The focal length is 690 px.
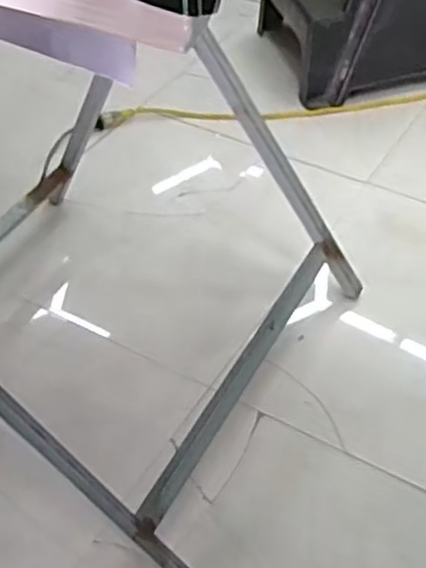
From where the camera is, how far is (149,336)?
3.749 feet

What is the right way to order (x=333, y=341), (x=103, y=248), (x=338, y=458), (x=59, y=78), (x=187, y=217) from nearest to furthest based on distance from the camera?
(x=338, y=458), (x=333, y=341), (x=103, y=248), (x=187, y=217), (x=59, y=78)

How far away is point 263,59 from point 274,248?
848mm

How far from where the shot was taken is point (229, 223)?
1409 millimetres

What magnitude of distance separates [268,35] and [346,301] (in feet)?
3.30

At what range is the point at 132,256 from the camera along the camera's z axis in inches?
49.22

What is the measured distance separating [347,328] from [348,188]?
368 millimetres

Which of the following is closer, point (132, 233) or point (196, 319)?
point (196, 319)

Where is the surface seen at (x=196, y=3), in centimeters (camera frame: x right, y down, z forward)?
(-0.5, -9.5, 24.2)

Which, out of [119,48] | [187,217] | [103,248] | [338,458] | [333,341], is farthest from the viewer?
[187,217]

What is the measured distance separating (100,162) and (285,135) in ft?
1.47

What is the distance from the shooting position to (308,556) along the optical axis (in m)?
0.93

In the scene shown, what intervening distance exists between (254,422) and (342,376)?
16.8cm

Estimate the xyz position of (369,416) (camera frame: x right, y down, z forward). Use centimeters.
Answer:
(25.9, 22.0, 110.5)

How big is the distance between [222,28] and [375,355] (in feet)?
4.01

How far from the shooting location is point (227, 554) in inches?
37.18

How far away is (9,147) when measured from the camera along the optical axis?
1.51m

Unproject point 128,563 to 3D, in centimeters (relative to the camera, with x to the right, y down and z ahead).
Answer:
(-11.3, 38.2, 93.5)

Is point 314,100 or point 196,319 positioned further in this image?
point 314,100

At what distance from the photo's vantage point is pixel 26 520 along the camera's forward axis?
0.99m

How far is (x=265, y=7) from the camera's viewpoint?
1859 mm

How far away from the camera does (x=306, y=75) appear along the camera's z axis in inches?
64.52

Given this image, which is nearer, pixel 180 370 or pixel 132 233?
pixel 180 370
